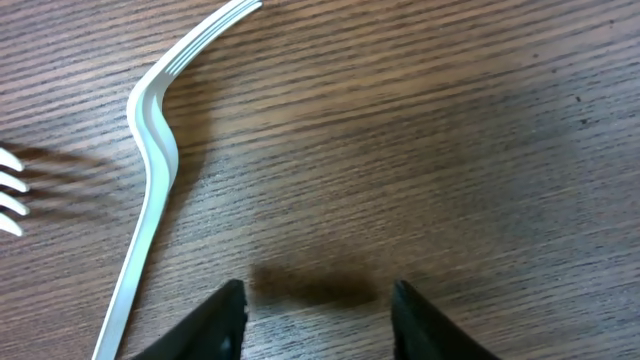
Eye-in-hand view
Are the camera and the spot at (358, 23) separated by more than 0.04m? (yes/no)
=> yes
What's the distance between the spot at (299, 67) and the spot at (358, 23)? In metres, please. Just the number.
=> 0.022
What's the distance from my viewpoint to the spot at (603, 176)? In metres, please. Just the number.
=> 0.099
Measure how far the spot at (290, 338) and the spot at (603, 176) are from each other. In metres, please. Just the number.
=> 0.111
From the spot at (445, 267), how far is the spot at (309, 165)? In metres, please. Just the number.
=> 0.054
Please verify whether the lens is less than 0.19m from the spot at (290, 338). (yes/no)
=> yes
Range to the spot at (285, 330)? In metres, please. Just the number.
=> 0.106
